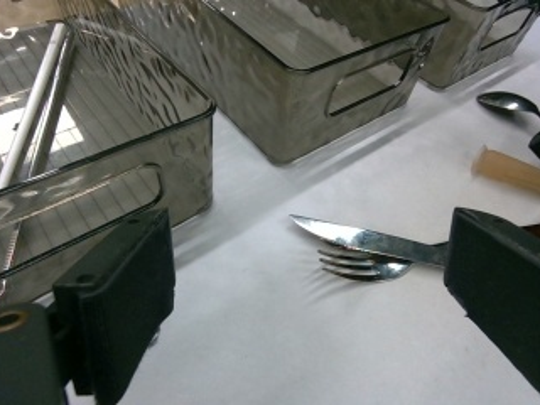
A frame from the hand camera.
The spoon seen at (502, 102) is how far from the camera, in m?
About 0.33 meters.

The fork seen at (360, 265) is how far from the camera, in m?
About 0.21 meters.

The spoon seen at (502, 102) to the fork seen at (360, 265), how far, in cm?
About 23 centimeters.

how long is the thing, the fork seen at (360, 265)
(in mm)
About 51 millimeters.

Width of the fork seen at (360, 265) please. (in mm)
About 17 millimeters.

